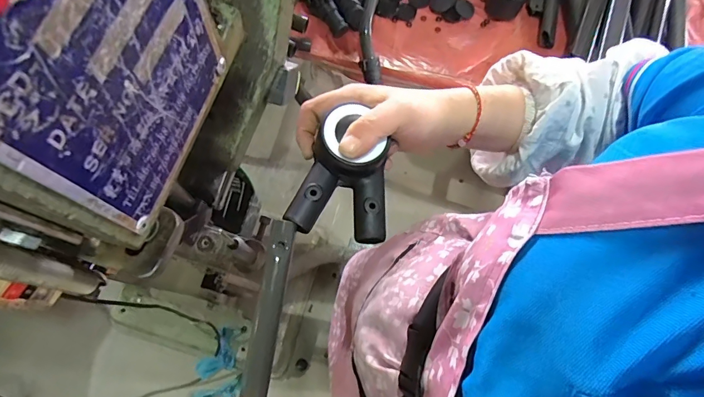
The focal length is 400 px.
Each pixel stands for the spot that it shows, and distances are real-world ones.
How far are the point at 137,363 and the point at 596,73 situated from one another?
4.619ft

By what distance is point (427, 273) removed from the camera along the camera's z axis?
40.9 cm

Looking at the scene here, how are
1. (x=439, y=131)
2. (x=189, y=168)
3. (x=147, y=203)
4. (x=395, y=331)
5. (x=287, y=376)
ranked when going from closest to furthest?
1. (x=147, y=203)
2. (x=189, y=168)
3. (x=439, y=131)
4. (x=395, y=331)
5. (x=287, y=376)

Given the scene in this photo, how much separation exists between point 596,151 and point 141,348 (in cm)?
136.2

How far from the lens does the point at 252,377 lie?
279 mm

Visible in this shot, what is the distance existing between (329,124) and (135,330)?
120.2 centimetres

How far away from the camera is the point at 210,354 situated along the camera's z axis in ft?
3.811

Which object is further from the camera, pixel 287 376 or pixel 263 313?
pixel 287 376

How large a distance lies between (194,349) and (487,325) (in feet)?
3.901

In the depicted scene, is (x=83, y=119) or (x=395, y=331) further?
(x=395, y=331)

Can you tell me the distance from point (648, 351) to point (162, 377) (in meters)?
1.373

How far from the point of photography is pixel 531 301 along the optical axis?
7.59 inches

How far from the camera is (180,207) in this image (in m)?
0.235

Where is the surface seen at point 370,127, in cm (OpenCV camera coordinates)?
(1.3, -5.0, 28.2)

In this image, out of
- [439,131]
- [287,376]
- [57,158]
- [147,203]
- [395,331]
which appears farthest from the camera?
[287,376]

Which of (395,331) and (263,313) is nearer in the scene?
(263,313)

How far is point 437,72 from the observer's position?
2.054ft

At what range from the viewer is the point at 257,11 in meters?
0.184

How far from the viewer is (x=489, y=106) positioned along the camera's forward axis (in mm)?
339

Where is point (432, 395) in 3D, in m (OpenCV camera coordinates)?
(0.049, 0.119, 0.245)

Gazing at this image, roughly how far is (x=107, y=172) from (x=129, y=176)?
1.0 cm

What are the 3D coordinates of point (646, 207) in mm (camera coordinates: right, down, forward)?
(132, 4, 181)

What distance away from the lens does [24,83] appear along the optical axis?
75mm
